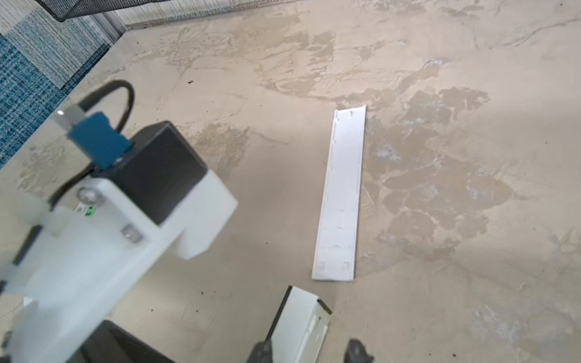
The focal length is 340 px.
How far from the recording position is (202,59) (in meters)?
0.48

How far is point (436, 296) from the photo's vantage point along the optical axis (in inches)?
7.77

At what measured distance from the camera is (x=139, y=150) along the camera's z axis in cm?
12.4

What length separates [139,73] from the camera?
0.53 meters

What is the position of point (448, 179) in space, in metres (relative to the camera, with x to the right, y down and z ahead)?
(0.112, -0.001, 0.234)

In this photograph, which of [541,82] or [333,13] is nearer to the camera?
[541,82]

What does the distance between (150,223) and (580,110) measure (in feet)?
0.91

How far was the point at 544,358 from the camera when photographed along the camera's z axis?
0.16m

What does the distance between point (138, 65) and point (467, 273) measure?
54.4 centimetres

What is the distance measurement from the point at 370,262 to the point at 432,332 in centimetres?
5.3

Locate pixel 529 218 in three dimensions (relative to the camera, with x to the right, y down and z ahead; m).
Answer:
(0.146, 0.021, 0.200)

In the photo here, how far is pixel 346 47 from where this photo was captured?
14.41 inches

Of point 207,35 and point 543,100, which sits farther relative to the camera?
point 207,35

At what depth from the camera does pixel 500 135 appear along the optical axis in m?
0.24

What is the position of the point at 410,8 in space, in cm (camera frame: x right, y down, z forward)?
(13.2, -17.8, 36.0)

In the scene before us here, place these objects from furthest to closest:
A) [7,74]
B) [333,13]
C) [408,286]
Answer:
[7,74]
[333,13]
[408,286]

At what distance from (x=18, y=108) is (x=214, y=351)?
1.996 ft

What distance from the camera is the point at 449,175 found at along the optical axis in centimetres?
23.6

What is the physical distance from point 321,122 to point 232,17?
298 mm

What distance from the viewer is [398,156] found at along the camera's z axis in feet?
0.86

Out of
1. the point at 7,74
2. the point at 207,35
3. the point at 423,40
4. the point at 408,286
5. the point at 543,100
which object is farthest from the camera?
the point at 7,74

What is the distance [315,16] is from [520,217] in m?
0.33

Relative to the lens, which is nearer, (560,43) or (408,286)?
(408,286)
